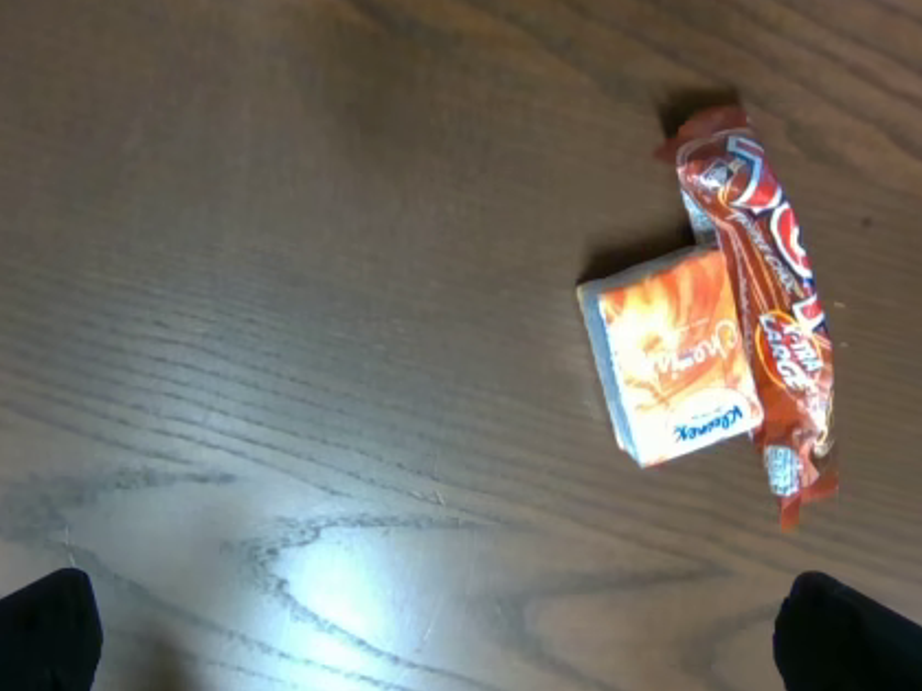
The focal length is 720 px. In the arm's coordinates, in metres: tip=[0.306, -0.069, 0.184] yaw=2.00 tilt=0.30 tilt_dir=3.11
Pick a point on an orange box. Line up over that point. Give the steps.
Orange box: pixel (657, 310)
Spot straight below the gripper: (368, 352)
Offset right in the image ≈ 0.103 m
Offset up in the image ≈ 0.020 m
Image right, in the arm's axes = (cos(yaw), sin(yaw)) = (cos(2.00), sin(2.00)) = (-0.416, 0.909)
Image up, in the arm's axes = (-sin(yaw), cos(yaw)) = (-0.909, -0.416)
Move = offset right × image right + offset up × image up = 0.103 × (-0.416, 0.909) + 0.020 × (-0.909, -0.416) = (-0.061, 0.085) m
Target = tip + move = (0.306, -0.069) + (-0.061, 0.085) = (0.245, 0.016) m
Length of the move = √((-0.061)² + 0.085²) = 0.105 m
Lined up already (within 0.02 m)? 0.105 ≥ 0.02, so no
